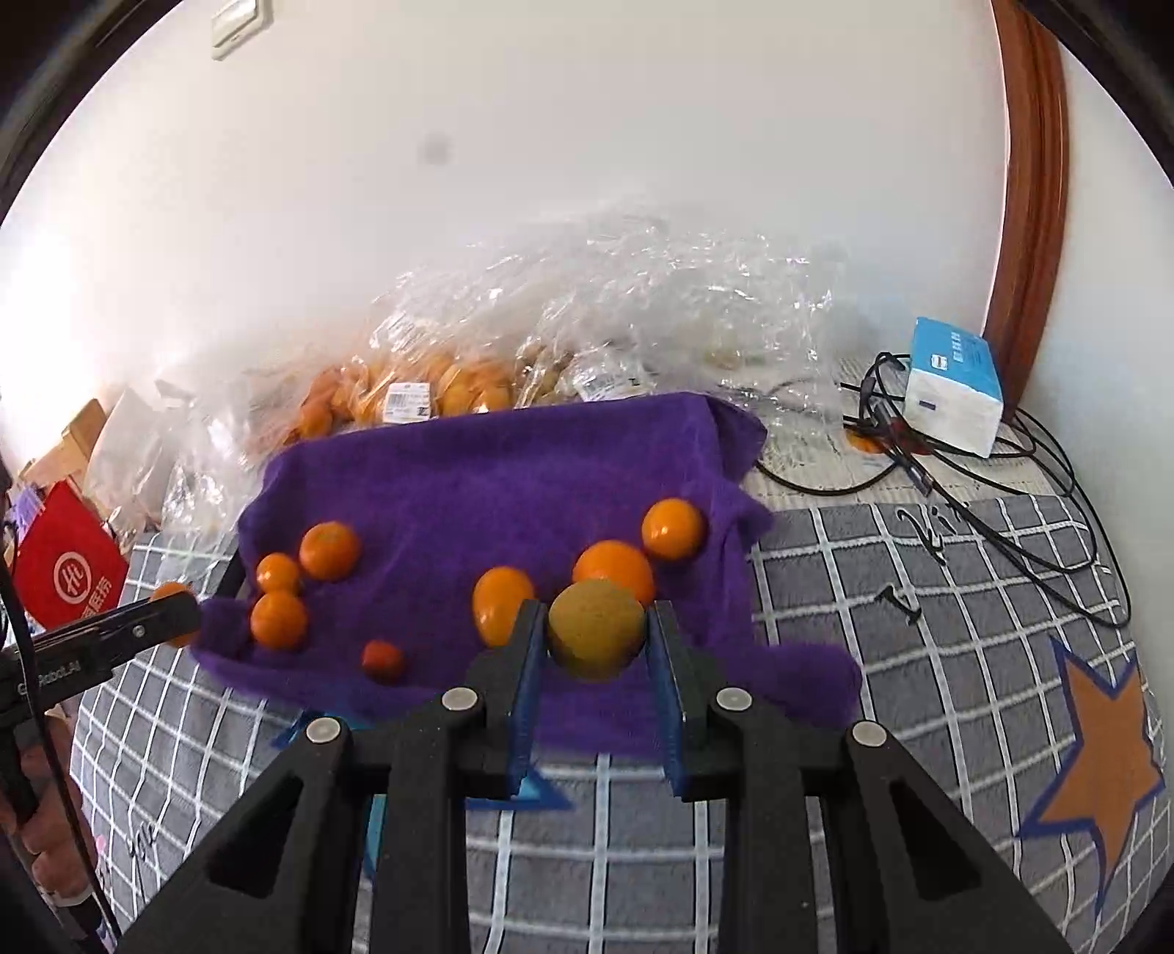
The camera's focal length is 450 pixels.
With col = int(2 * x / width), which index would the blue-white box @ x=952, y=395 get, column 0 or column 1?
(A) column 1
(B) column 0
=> A
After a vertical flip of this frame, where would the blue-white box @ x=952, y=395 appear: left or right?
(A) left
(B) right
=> B
